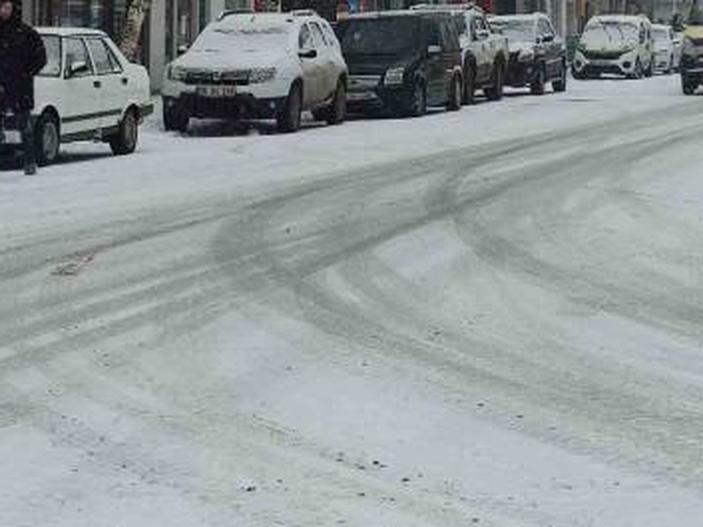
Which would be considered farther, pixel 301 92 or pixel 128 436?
pixel 301 92

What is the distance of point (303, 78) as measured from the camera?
25.8m

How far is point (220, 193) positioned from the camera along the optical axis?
15.7 m

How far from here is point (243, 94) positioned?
2494cm

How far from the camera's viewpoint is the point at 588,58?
4983 centimetres

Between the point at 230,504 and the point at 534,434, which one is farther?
the point at 534,434

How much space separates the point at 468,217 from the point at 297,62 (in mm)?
12328

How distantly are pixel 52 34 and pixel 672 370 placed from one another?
46.9 feet

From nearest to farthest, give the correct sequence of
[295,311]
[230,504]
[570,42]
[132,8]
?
[230,504], [295,311], [132,8], [570,42]

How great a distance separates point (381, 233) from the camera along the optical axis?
12590 mm

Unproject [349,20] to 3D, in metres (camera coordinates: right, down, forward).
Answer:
(-0.04, -4.12, 30.45)

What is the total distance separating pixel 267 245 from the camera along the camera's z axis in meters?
11.9

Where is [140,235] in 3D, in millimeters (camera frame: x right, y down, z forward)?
(-1457, -194, 12480)

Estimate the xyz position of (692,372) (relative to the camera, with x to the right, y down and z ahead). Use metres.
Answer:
(1.43, 0.46, 7.59)

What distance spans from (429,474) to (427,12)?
25137 millimetres

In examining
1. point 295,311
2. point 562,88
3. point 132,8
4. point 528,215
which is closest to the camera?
point 295,311

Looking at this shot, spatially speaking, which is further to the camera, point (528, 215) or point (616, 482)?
point (528, 215)

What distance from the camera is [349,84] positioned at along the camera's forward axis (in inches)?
1154

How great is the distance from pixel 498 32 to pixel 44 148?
18760 millimetres

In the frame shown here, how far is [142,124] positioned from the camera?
1113 inches

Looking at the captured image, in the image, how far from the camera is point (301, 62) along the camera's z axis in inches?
1019

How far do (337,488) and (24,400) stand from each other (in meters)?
1.75

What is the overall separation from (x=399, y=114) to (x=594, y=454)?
23782 millimetres
